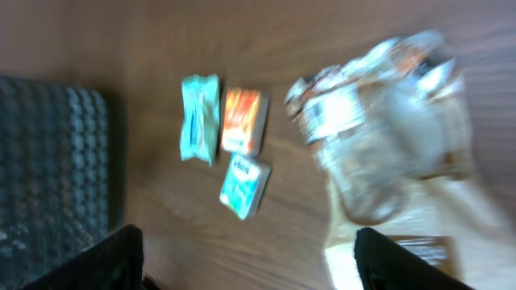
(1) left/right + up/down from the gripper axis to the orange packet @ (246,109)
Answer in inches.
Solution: Move 0.5in to the left and 0.9in down.
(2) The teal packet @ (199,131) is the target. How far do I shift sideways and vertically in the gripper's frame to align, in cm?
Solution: Move 8.3cm to the left and 7.0cm down.
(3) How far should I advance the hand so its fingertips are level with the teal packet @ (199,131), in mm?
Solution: It's 280mm.
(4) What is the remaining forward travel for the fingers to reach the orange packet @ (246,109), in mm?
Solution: Roughly 232mm.
